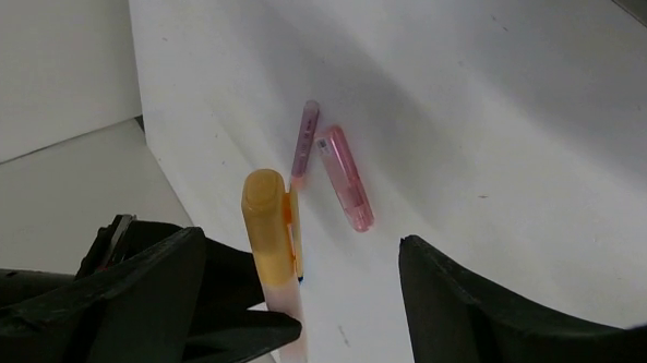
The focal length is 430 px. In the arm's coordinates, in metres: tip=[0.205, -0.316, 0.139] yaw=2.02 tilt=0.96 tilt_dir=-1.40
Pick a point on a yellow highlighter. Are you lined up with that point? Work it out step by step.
Yellow highlighter: pixel (270, 206)
Where the gripper would land if lowered vertically: (514, 138)
Error right in the picture ~ -0.009 m
Error up in the picture ~ 0.013 m (as if seen from straight overhead; perspective puts the point's pixel below the landing spot)
Picture right, in the arm's axes = (cos(yaw), sin(yaw)) = (cos(2.02), sin(2.02)) = (-0.434, 0.901)
Picture up, in the arm's axes = (-sin(yaw), cos(yaw)) = (-0.901, -0.434)
Move = error right * picture right + error up * picture up = -0.009 * (-0.434, 0.901) + 0.013 * (-0.901, -0.434) = (-0.008, -0.014) m
Target = tip + move = (0.205, -0.316) + (-0.008, -0.014) = (0.197, -0.330) m
Distance to move = sqrt((-0.008)**2 + (-0.014)**2) = 0.016 m
Lined up (within 0.02 m)? 0.016 < 0.02, so yes
